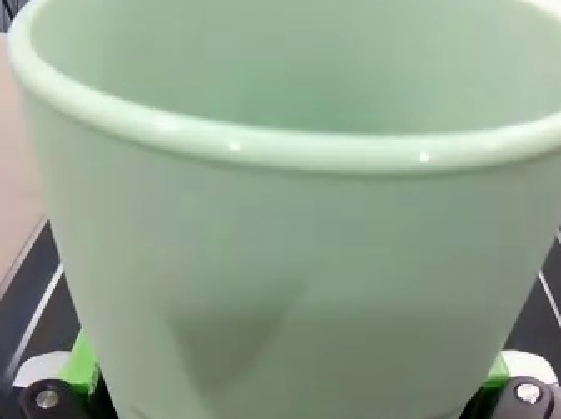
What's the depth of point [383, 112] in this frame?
The camera is separated from point [383, 112] by 12.4 cm.
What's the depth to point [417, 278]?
Point [417, 278] appears at a camera distance of 6.3 cm.
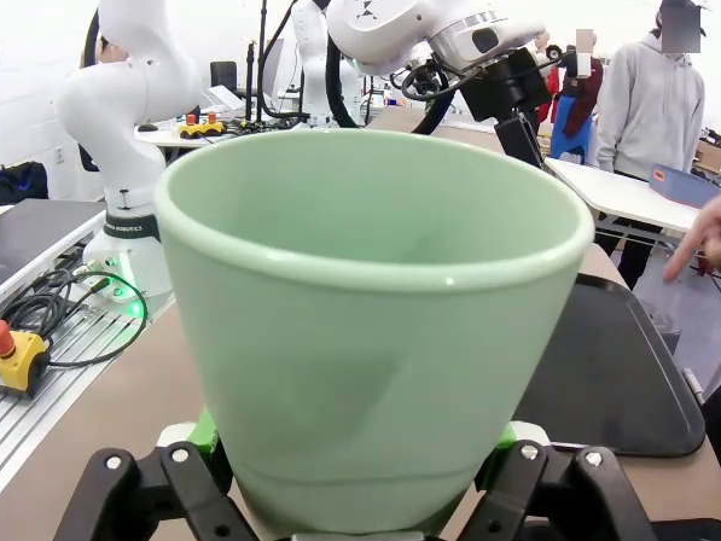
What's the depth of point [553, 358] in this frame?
The camera is separated from point [553, 358] by 43.1 cm.
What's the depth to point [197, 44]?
Point [197, 44] appears at a camera distance of 355.1 cm.
